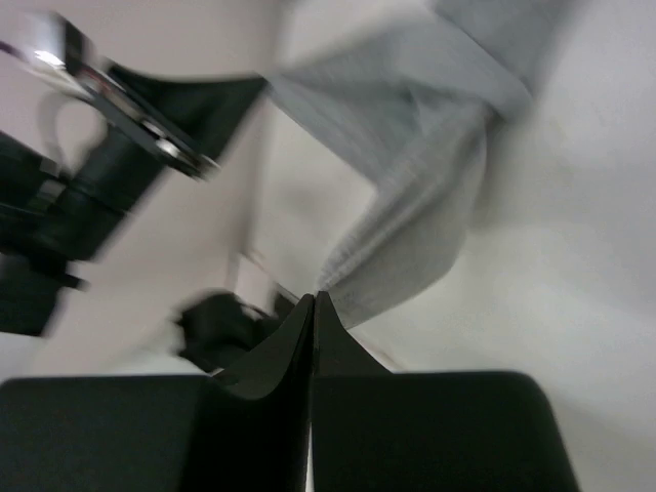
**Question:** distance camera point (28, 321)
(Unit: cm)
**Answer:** 33 centimeters

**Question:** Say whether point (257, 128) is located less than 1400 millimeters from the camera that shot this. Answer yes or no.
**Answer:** yes

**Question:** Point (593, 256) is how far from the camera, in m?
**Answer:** 0.23 meters

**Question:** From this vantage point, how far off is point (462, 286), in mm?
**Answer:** 306 millimeters

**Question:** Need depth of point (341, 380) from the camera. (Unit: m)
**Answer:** 0.03 meters

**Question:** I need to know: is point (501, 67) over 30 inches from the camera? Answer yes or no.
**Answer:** no

